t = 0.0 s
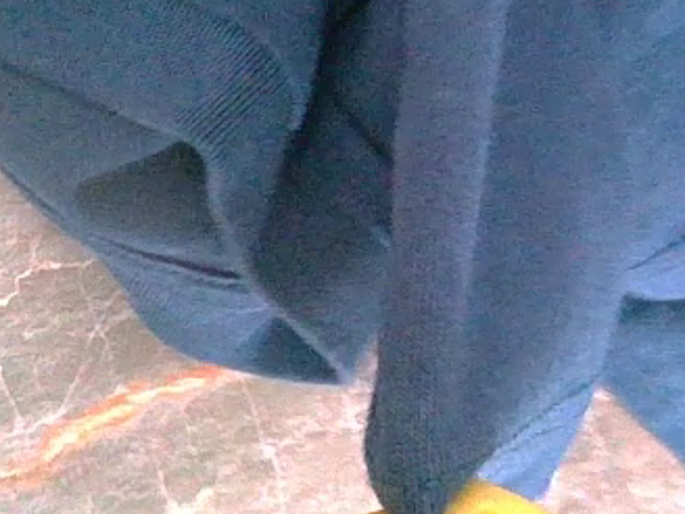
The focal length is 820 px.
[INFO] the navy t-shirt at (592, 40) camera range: 5.2 in
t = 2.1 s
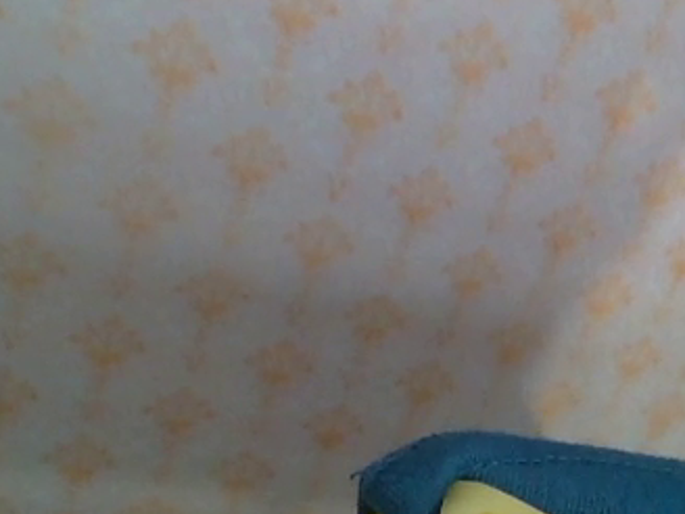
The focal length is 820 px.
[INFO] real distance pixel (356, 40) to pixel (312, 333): 10.1 in
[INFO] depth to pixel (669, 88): 26.1 in
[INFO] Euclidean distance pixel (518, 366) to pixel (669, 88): 11.5 in
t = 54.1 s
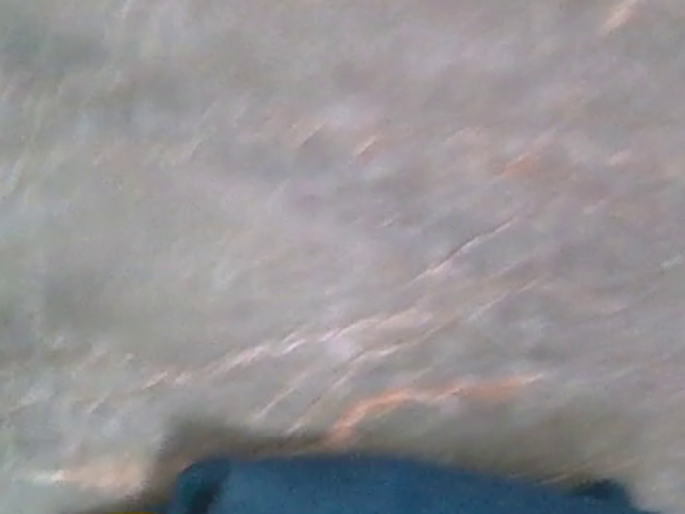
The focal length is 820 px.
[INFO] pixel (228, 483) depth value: 9.4 in
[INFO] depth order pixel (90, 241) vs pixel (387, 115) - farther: pixel (387, 115)
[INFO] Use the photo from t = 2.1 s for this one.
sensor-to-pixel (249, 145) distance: 24.5 in
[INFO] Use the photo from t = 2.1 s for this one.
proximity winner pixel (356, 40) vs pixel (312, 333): pixel (356, 40)
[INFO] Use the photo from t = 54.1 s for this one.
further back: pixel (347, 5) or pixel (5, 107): pixel (347, 5)
